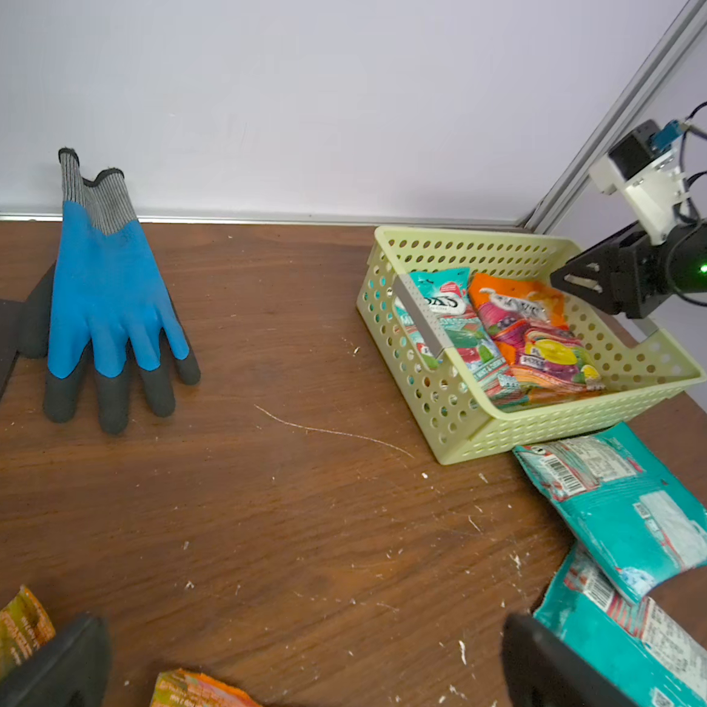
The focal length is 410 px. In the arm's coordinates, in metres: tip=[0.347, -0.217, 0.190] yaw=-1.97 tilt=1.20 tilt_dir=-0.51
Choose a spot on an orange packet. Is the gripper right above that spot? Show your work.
Orange packet: pixel (214, 698)
Spot straight below the gripper: (218, 704)
Offset right in the image ≈ -0.002 m
Offset up in the image ≈ 0.002 m
Image right, in the arm's axes = (cos(yaw), sin(yaw)) = (cos(-1.97), sin(-1.97)) = (-0.389, -0.921)
Image up, in the arm's axes = (-sin(yaw), cos(yaw)) = (0.921, -0.389)
Move = offset right × image right + offset up × image up = -0.002 × (-0.389, -0.921) + 0.002 × (0.921, -0.389) = (0.003, 0.001) m
Goal = tip + move = (0.347, -0.217) + (0.003, 0.001) = (0.350, -0.216) m
Length of the move = √(0.003² + 0.001²) = 0.003 m
Lined up (within 0.02 m)? 0.003 < 0.02, so yes
